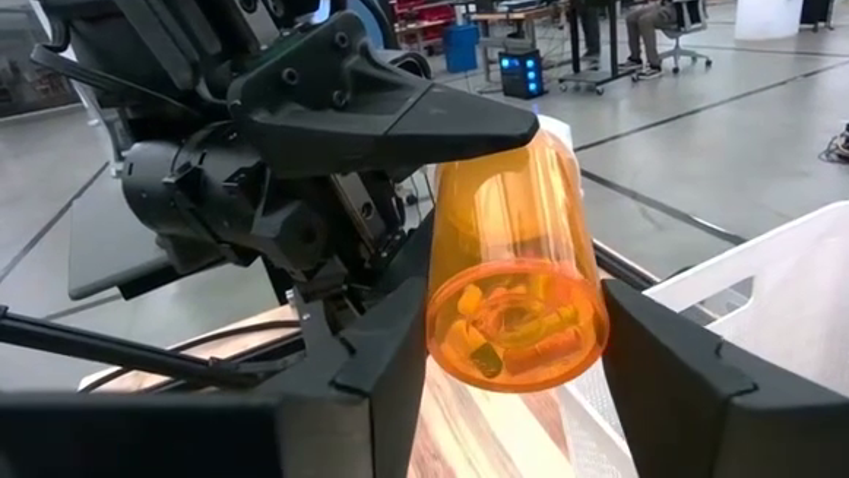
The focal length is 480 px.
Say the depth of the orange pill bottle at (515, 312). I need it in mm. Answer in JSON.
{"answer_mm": 96}
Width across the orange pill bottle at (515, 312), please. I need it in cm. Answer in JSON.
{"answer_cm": 3.5}
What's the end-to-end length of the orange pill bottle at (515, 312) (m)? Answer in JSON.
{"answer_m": 0.057}
